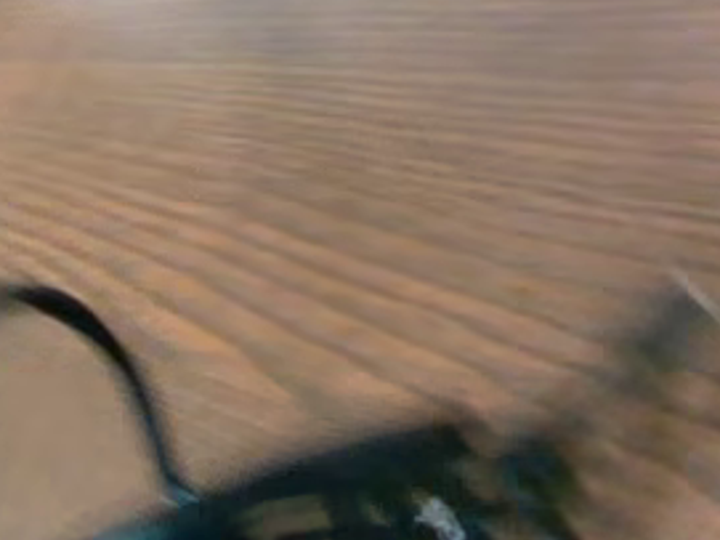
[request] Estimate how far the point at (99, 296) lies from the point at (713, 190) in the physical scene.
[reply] 9.5 in
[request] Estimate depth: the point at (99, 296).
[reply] 14.9 in
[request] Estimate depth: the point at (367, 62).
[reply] 14.1 in
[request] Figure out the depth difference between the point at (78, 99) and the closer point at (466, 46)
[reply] 4.9 in
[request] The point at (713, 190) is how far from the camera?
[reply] 10.5 in
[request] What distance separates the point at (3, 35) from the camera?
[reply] 21.4 in
